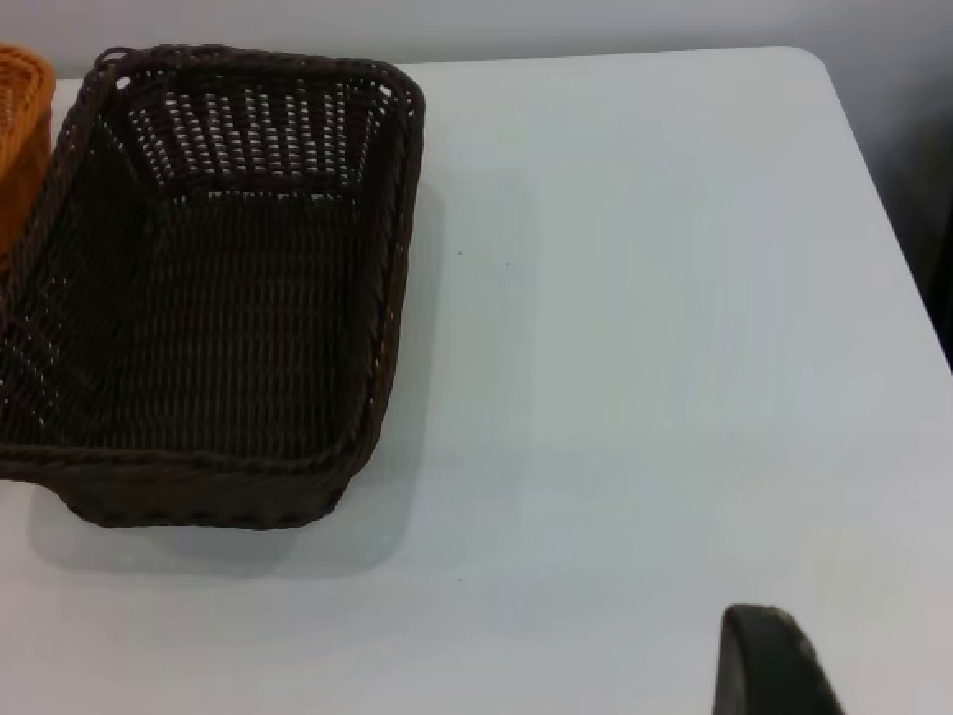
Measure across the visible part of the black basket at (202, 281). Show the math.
Real size ~ 20.6 cm
Opposite edges: (6, 264), (400, 313)
Apparent size = sqrt((400 - 6)**2 + (313 - 264)**2) = 397 px
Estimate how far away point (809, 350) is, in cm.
59.5
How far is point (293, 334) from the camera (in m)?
0.606
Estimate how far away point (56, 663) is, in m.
0.495
